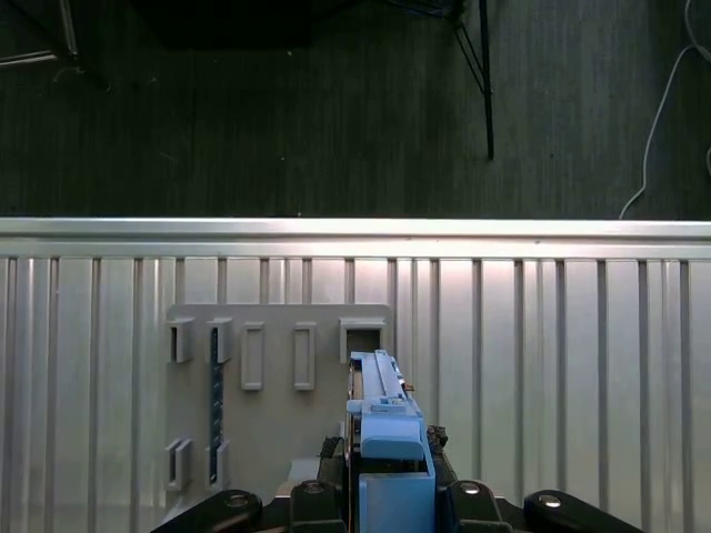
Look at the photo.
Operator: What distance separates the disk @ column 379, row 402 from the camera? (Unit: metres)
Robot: 0.159
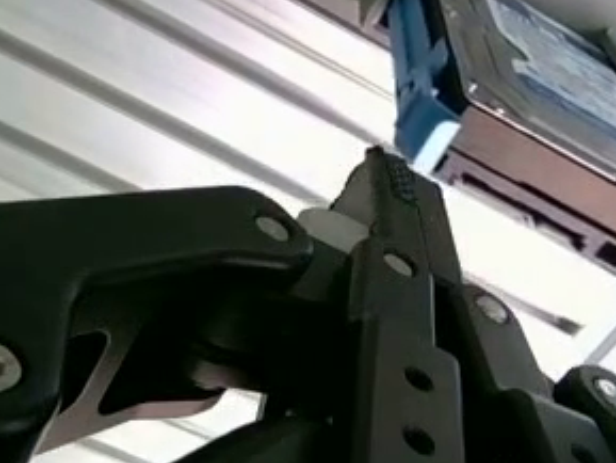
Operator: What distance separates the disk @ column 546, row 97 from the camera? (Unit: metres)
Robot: 0.229
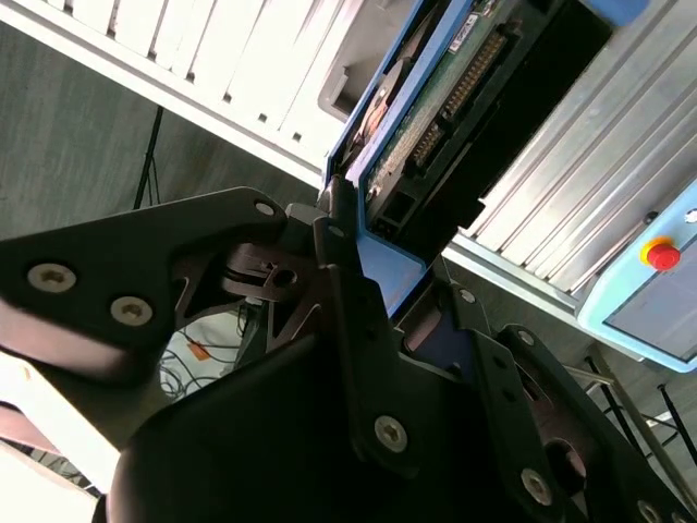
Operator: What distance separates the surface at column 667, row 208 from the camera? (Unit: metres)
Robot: 0.455
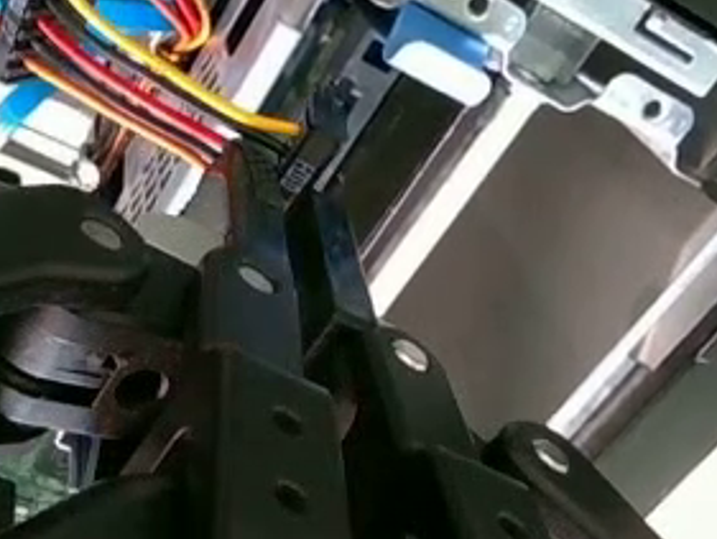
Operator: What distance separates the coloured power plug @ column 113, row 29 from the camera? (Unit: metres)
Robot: 0.155
